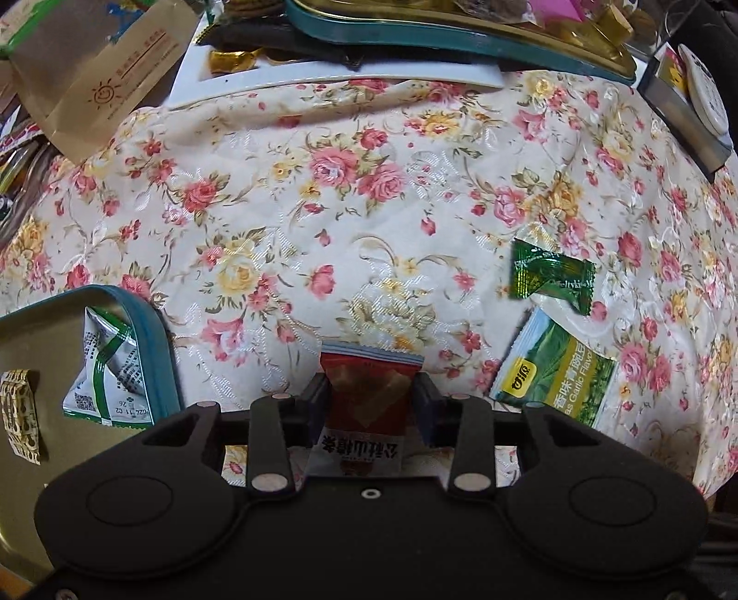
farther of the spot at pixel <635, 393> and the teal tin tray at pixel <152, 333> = spot at pixel <635, 393>
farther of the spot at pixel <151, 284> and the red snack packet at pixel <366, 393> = spot at pixel <151, 284>
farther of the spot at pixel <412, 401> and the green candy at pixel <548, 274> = green candy at pixel <548, 274>
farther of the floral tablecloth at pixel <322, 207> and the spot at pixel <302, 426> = floral tablecloth at pixel <322, 207>
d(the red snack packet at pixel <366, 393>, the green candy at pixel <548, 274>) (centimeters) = 11.6
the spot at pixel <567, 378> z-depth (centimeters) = 15.8
